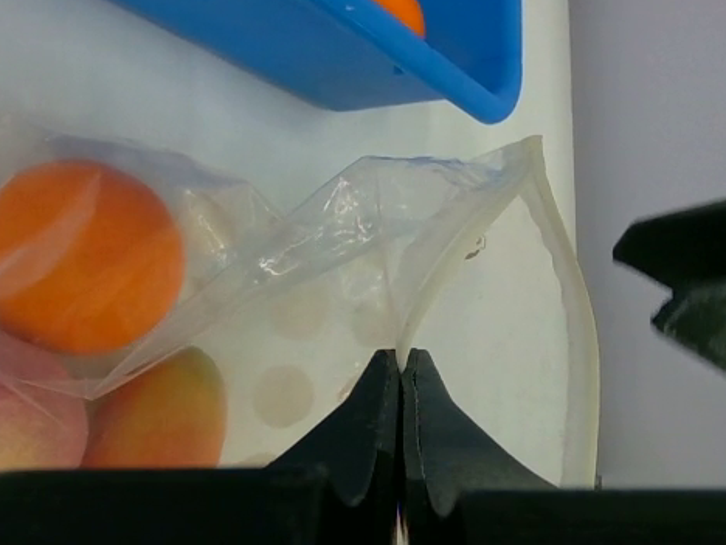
Of the two, the spot at (250, 135) and the spot at (638, 69), the one nearest the camera is the spot at (250, 135).
Of the two, the spot at (621, 416) and the spot at (160, 424), the one nearest the camera is the spot at (160, 424).
Of the two, the spot at (681, 67) and the spot at (217, 314), the one nearest the camera is the spot at (217, 314).
The distance between the camera and the spot at (428, 381) comes out to twelve centimetres.
The spot at (428, 381) and the spot at (621, 416) sit about sixty-nine centimetres from each other.
In the real scene, the spot at (160, 424) and the spot at (638, 69) are separated by seventy-four centimetres, point to point.
